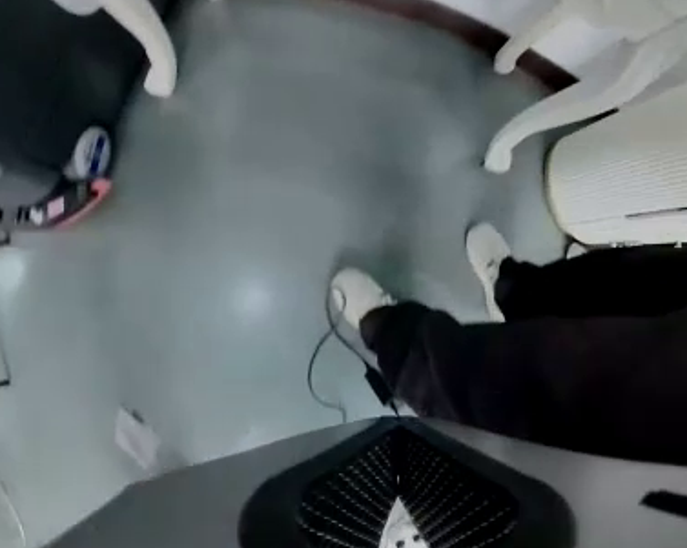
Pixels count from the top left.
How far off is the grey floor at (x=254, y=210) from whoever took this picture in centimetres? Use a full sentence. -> By my estimate, the grey floor at (x=254, y=210) is 64.6 cm from the camera.
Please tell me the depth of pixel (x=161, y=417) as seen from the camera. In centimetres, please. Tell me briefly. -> Measured from the camera, pixel (x=161, y=417) is 61.3 cm away.
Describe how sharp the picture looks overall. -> Soft and slightly blurry
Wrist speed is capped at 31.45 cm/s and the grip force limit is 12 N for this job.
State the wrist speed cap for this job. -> The wrist speed is capped at 31.45 cm/s.
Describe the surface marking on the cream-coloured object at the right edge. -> Fine parallel ridges or lines
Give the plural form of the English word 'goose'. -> Geese
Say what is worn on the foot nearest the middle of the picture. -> It is a white shoe.
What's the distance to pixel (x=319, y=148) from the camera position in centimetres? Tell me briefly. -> From the lens, pixel (x=319, y=148) is about 66.7 cm away.
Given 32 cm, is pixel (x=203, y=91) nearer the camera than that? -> no
